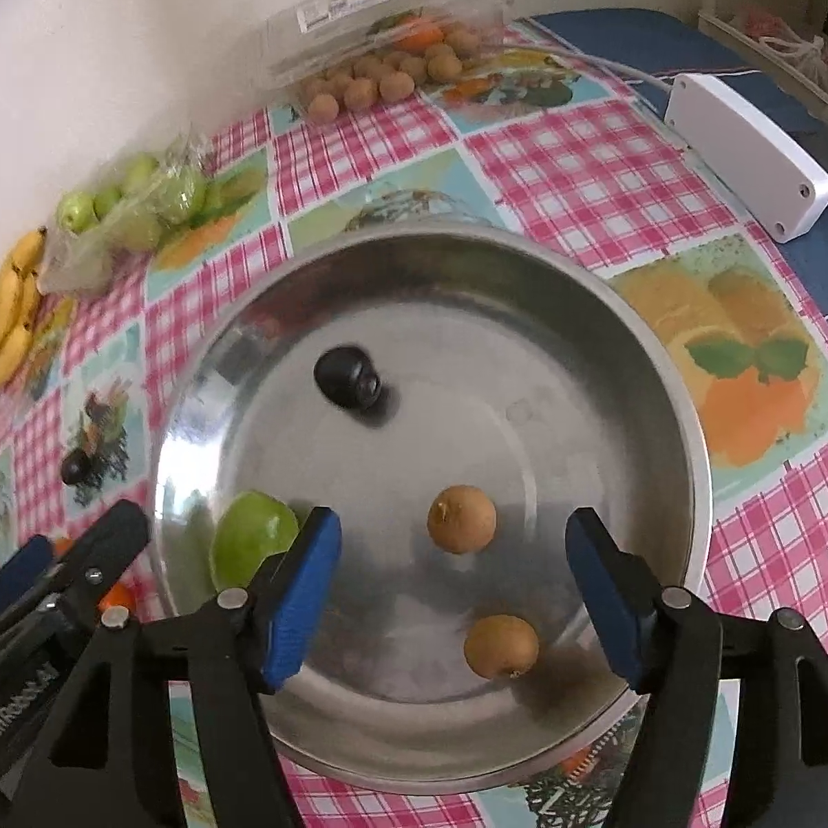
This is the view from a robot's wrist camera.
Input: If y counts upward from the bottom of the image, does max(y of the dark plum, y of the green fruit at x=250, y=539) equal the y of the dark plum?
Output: Yes
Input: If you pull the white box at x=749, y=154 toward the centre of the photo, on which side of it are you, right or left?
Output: Left
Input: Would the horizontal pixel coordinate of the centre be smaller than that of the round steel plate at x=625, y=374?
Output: Yes
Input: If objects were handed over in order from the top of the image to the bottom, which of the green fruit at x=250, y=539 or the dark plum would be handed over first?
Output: The dark plum
